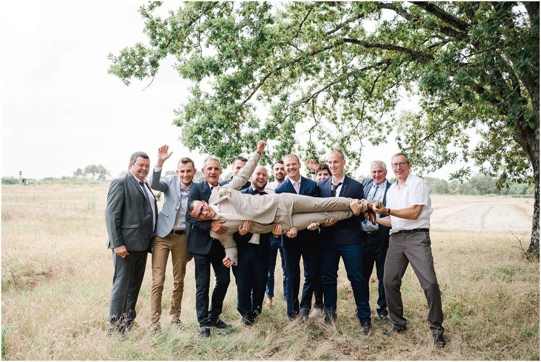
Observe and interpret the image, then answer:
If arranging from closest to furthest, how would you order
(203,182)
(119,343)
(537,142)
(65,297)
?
1. (119,343)
2. (203,182)
3. (65,297)
4. (537,142)

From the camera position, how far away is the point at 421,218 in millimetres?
5301

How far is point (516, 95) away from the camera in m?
8.28

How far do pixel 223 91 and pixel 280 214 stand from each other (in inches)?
207

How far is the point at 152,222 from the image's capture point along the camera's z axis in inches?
210

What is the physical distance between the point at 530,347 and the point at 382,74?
382 inches

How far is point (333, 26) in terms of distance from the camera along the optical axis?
1139 cm

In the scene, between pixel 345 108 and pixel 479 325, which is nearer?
pixel 479 325

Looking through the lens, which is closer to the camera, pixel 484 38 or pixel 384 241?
pixel 384 241

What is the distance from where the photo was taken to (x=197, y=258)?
534 cm

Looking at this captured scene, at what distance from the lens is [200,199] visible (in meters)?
5.32

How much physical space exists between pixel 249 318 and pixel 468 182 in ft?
99.2

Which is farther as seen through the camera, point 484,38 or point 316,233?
point 484,38

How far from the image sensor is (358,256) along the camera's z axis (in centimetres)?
567

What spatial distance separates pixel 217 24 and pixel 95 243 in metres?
7.95

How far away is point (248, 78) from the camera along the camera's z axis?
946 cm

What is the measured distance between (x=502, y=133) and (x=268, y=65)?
8.88 meters

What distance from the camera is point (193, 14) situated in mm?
9320

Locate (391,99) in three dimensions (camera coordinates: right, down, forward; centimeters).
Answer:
(454, -303, 1420)

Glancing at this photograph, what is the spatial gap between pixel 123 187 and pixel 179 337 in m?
2.09

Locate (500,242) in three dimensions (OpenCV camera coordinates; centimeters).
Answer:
(941, 250, 1555)

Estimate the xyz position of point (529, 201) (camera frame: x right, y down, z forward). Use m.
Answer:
(17.98, 1.41, 26.33)

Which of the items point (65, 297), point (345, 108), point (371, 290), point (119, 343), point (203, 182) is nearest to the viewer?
point (119, 343)
